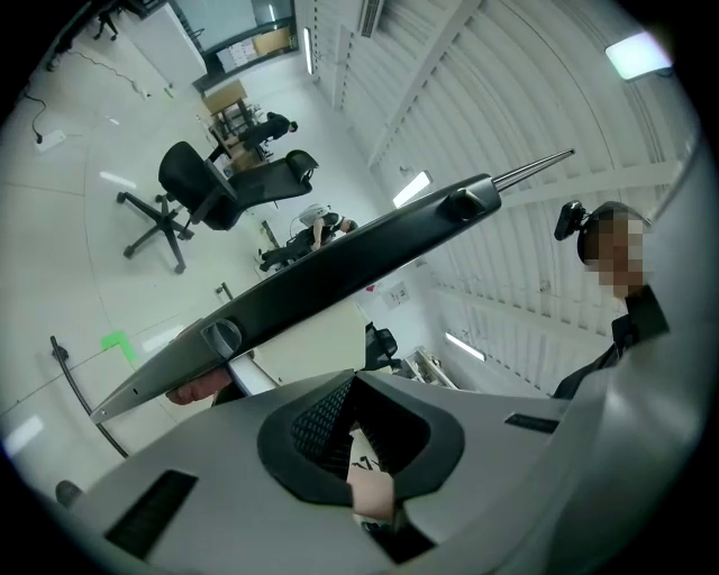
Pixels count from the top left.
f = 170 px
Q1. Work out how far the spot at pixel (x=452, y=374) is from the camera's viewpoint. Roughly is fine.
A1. Around 430 cm.

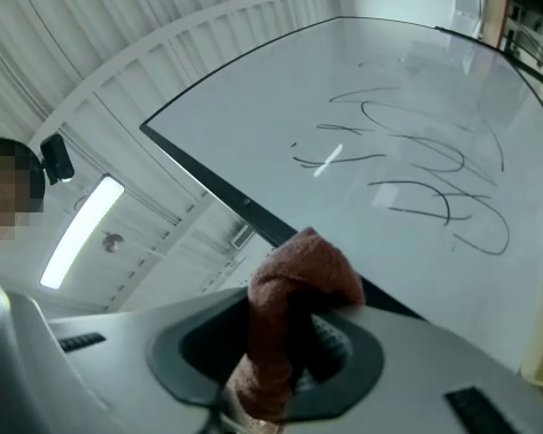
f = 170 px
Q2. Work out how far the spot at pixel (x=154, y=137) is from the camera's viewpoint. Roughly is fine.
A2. Around 29 cm.

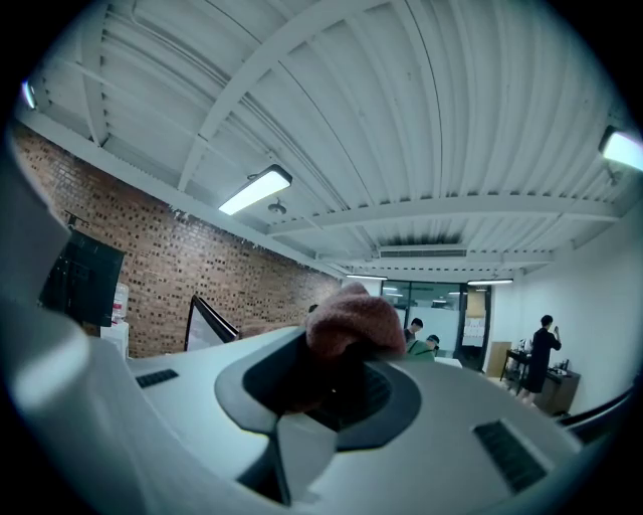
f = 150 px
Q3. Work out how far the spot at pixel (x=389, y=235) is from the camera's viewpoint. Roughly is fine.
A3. Around 238 cm.

